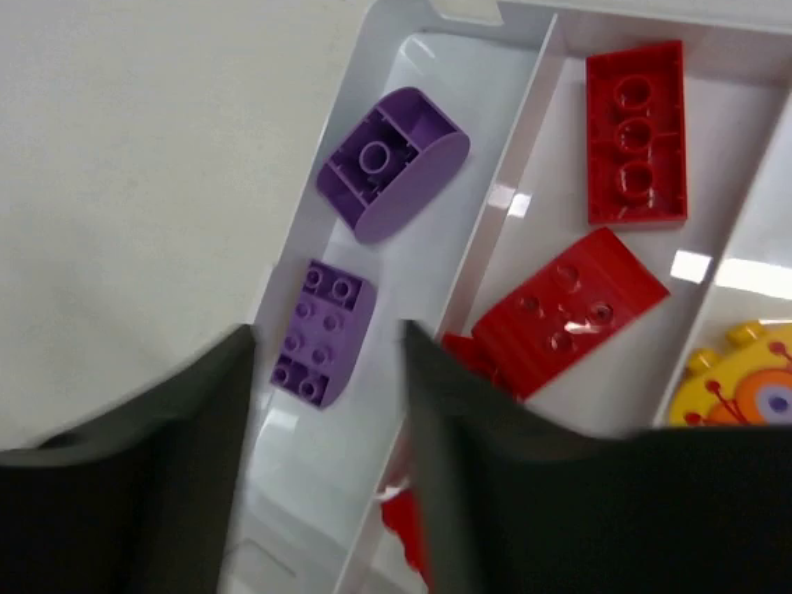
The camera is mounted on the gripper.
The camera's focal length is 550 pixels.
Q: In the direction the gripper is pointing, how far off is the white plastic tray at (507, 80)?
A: 135 mm
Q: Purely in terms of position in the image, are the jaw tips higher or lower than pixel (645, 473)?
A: higher
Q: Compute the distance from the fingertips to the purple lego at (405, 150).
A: 102 mm
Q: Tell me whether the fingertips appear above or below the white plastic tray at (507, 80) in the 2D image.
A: below
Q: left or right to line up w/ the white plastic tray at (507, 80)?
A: right
